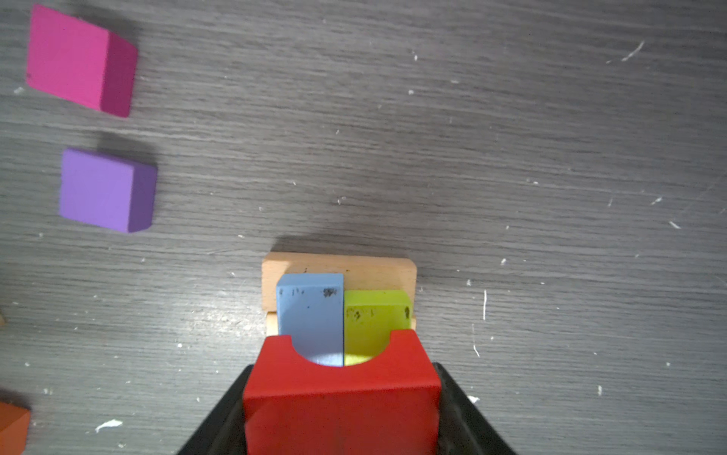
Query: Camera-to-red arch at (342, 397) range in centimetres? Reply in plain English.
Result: 8 centimeters from the camera.
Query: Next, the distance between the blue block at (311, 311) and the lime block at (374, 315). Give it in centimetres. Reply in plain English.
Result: 3 centimeters or so.
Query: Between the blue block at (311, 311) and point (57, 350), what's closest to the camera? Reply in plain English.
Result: That would be the blue block at (311, 311).
